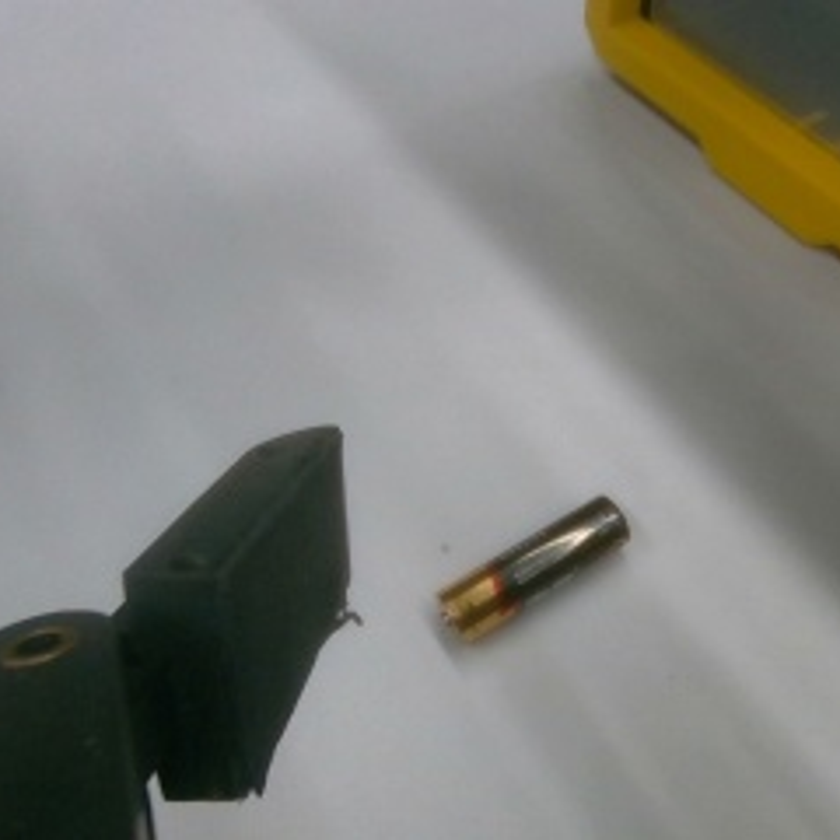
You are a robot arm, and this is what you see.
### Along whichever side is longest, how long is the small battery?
5.0cm

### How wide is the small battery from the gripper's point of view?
1.3cm

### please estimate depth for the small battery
17.6cm

